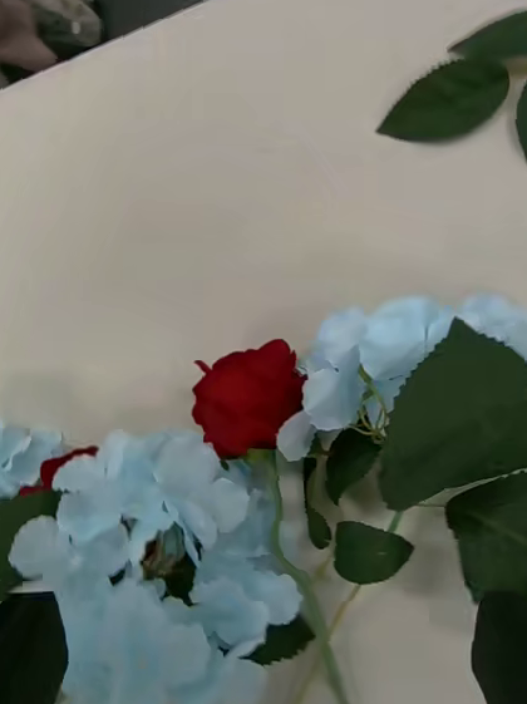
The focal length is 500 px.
(1) Which of the two, the surface at (466, 122) or the surface at (191, 87), is further from the camera?
Solution: surface at (191, 87)
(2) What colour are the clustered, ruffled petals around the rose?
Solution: They are pale blue.
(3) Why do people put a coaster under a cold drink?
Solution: It keeps moisture from the glass from marking the furniture.
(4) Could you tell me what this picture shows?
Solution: It shows a red rose among pale blue flowers and dark green leaves on a plain cream surface.
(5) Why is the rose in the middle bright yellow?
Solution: It isn't yellow; it's red.
